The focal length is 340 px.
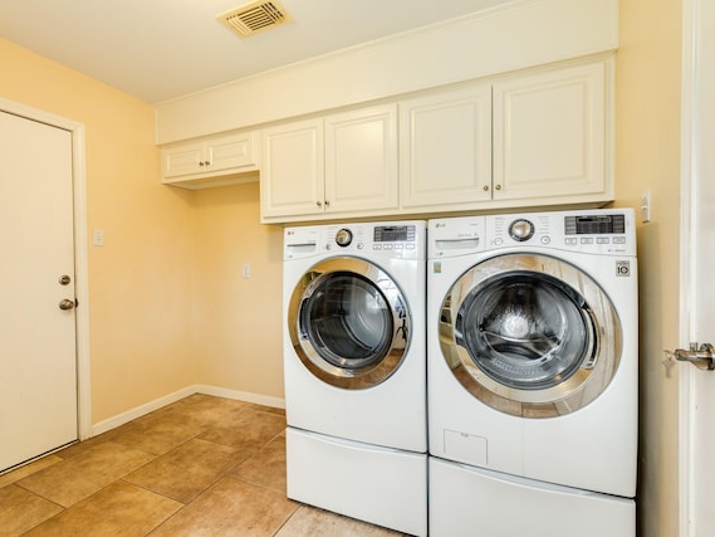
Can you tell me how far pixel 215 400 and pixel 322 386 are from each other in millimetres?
1741

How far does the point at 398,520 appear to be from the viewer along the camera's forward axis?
4.65 ft

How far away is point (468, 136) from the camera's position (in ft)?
5.74

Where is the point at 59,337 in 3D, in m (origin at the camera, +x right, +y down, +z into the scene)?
(-1.81, 0.42, 2.01)

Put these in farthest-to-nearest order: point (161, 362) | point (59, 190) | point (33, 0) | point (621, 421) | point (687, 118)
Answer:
point (161, 362) > point (59, 190) > point (33, 0) > point (621, 421) > point (687, 118)

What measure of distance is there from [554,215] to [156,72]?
2.38 meters

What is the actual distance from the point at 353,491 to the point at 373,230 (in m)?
1.12

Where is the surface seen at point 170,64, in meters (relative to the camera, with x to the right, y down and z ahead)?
(-1.14, -1.23, 2.02)

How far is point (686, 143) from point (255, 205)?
8.09 ft

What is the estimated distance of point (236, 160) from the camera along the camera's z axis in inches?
90.4

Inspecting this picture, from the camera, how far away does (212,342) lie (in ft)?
9.49

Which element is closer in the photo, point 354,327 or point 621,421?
point 621,421

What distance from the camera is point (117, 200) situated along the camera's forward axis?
7.61 ft

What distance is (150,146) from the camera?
2519 millimetres

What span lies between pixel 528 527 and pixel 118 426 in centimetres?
251

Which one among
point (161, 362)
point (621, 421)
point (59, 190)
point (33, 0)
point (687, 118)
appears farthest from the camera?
point (161, 362)

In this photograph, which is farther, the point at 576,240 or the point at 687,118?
the point at 576,240

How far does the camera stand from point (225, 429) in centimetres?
232

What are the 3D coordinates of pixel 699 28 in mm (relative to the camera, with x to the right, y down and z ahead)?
(869, -613, 903)

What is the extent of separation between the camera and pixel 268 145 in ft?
7.13

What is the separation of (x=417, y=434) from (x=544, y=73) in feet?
5.64

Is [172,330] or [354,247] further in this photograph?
[172,330]

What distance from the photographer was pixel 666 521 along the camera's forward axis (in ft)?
3.59
